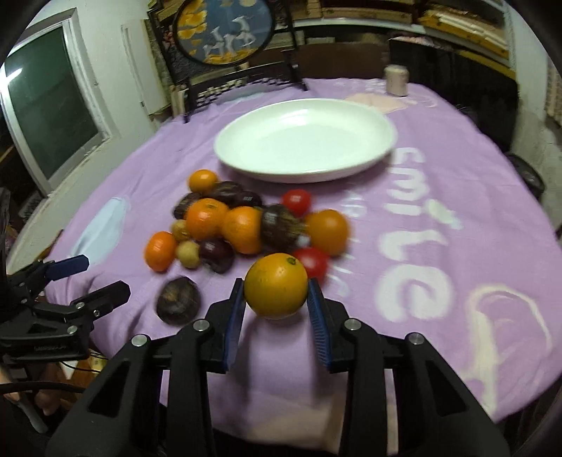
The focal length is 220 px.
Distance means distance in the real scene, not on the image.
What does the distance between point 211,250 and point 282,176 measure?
0.096 metres

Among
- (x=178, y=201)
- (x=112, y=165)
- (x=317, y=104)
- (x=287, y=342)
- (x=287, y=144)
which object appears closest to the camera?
(x=287, y=342)

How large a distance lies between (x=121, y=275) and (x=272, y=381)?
0.193 meters

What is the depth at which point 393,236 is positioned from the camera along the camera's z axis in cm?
17.2

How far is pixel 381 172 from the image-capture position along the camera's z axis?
0.765 feet

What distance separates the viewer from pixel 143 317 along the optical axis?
15.1 centimetres

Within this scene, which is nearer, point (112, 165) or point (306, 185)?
point (306, 185)

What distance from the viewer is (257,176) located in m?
0.221

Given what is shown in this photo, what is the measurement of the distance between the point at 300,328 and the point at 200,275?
3.87 inches

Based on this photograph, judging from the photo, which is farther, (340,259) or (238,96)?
(238,96)

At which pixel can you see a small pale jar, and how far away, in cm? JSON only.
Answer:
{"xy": [396, 81], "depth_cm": 41.4}

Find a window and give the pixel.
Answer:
[48, 116]

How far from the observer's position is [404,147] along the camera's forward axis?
259mm

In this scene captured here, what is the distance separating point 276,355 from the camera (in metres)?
0.123

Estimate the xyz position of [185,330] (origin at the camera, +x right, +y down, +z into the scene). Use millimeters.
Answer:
(-35, 38, 69)

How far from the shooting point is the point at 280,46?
0.957 m

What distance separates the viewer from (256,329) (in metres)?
0.138

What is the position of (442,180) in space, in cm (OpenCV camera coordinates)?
(20.0, -6.0, 20.3)
